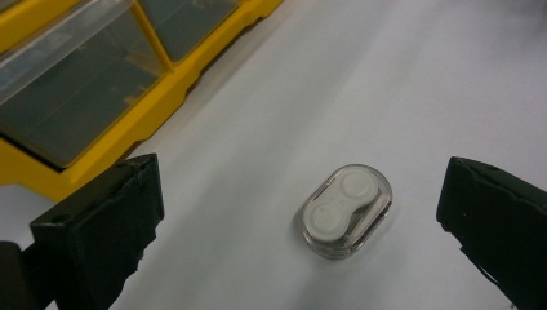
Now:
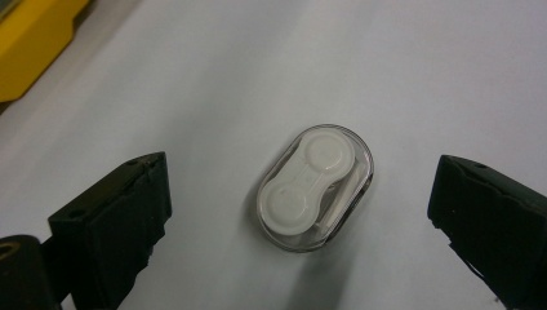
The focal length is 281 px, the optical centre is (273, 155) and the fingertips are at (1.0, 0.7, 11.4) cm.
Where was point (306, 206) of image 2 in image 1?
[338, 220]
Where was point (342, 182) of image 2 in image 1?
[367, 208]
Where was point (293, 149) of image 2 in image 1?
[331, 180]
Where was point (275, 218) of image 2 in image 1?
[315, 228]
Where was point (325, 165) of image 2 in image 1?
[355, 193]
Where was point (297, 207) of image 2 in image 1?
[331, 221]
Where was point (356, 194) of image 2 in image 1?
[378, 214]
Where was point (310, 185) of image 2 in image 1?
[343, 206]
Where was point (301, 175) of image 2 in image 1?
[336, 198]
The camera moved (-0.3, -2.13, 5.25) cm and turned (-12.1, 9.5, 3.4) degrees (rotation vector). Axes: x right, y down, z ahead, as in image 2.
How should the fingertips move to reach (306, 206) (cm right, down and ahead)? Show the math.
In image 1: (338, 220)
Lens distortion: small
Corrected for the turn = (338, 220) rotated by (12.1, -9.5, -3.4) degrees = (291, 156)
Shift in y = 156 − 206 = -50 px
Pixels from centre = 156 − 155 = 1 px
Depth = (focal length × move down − pixels from centre × move ahead) / shift = (281 × (-2.13) − 1 × 5.25) / (-50) = (-598.53 − 5.25) / (-50) = -603.78 / (-50) = 12.1 cm
Right of the camera = (x − centre x) × depth / focal length = (306 − 273) × 12.1 / 281 = 1.4 cm
Down from the camera = (y − centre y) × depth / focal length = (206 − 155) × 12.1 / 281 = 2.2 cm
From the fingertips = (right, down, depth) − fingertips = (1.4, 2.2, 12.1) − (1.0, 0.7, 11.4) = (0.4, 1.5, 0.7) cm
Between the fingers? maybe
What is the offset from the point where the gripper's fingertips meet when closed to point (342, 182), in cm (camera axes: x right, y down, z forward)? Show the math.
In image 1: (367, 208)
Lens distortion: small
Corrected for the turn = (367, 208) rotated by (12.1, -9.5, -3.4) degrees = (317, 143)
Shift in y = 143 − 182 = -39 px
Pixels from centre = 143 − 155 = -12 px
Depth = (focal length × move down − pixels from centre × move ahead) / shift = (281 × (-2.13) − (-12) × 5.25) / (-39) = (-598.53 − (-63)) / (-39) = -535.53 / (-39) = 13.7 cm
Right of the camera = (x − centre x) × depth / focal length = (342 − 273) × 13.7 / 281 = 3.4 cm
Down from the camera = (y − centre y) × depth / focal length = (182 − 155) × 13.7 / 281 = 1.3 cm
From the fingertips = (right, down, depth) − fingertips = (3.4, 1.3, 13.7) − (1.0, 0.7, 11.4) = (2.4, 0.6, 2.3) cm
Between the fingers? no
